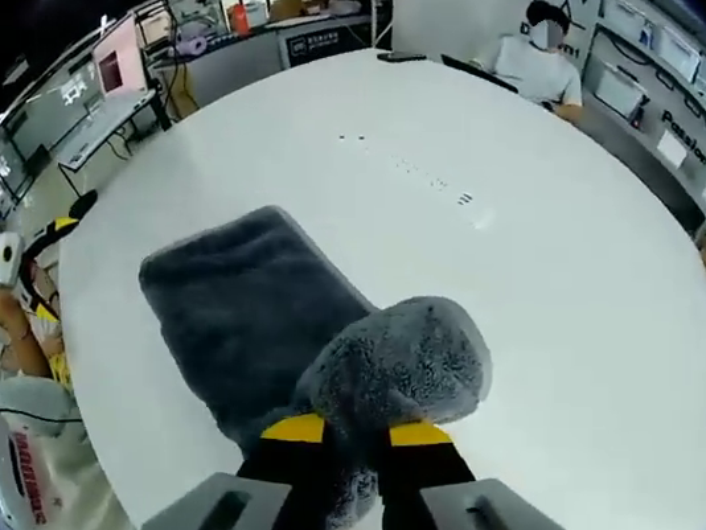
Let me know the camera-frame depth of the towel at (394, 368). 3.8 inches
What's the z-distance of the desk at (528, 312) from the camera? 10.0 inches
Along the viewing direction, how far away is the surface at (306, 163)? 15.6 inches
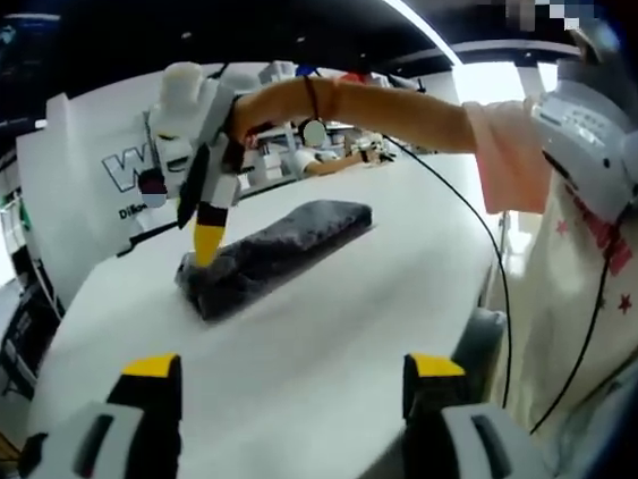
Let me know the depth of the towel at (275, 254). 12.6 inches
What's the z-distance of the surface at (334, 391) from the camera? 5.8 inches
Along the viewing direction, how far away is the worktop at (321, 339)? 8.1 inches
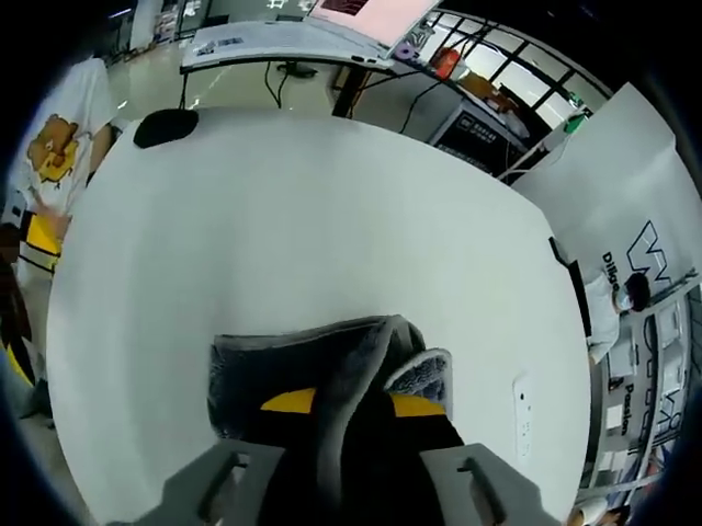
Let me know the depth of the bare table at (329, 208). 9.1 inches
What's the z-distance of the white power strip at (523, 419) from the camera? 8.9 inches
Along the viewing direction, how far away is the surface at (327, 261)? 8.1 inches
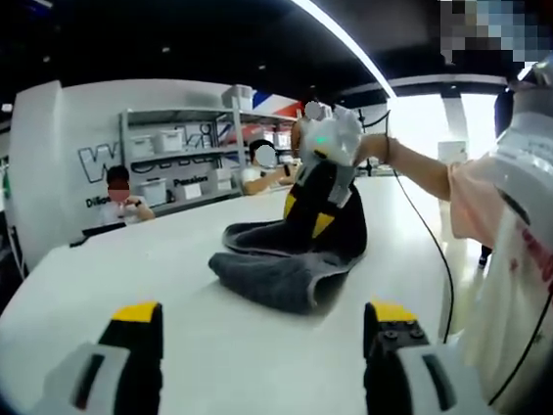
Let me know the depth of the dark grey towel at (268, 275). 10.4 inches
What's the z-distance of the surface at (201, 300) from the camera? 10.3 inches
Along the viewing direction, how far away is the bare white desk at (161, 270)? 14.5 inches
